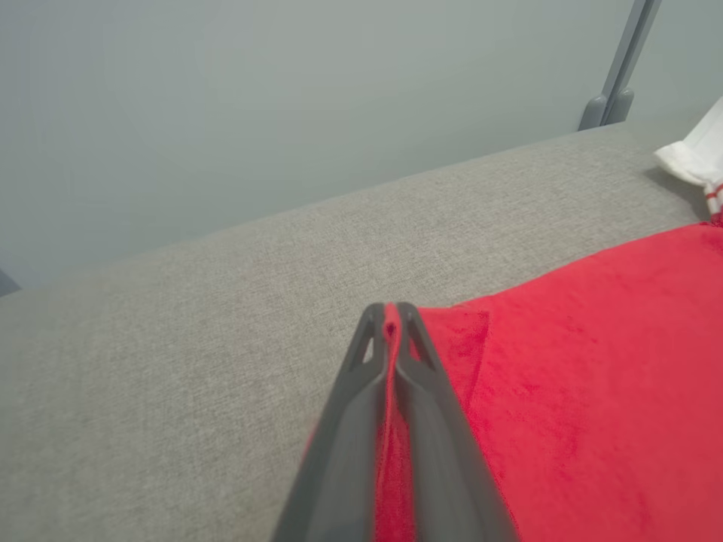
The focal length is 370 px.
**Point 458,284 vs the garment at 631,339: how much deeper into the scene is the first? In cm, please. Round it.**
About 4 centimetres.

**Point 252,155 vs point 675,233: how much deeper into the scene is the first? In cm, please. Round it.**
About 29 centimetres.

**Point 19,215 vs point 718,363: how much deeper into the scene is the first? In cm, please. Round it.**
About 30 centimetres.

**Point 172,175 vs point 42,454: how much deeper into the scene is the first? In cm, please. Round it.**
About 31 centimetres.

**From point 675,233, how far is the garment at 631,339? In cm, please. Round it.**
They're about 9 centimetres apart.

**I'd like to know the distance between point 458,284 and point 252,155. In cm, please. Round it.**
roughly 38 centimetres

